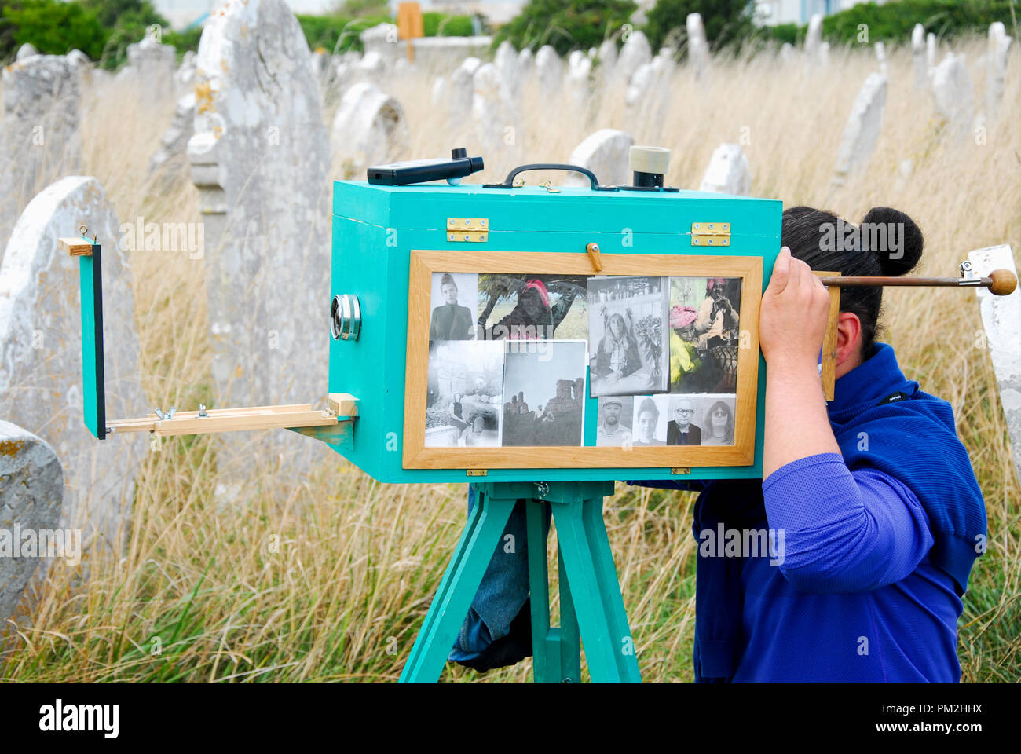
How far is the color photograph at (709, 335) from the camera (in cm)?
152.6
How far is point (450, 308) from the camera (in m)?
1.438
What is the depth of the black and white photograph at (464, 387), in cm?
146.0
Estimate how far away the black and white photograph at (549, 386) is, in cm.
148.3
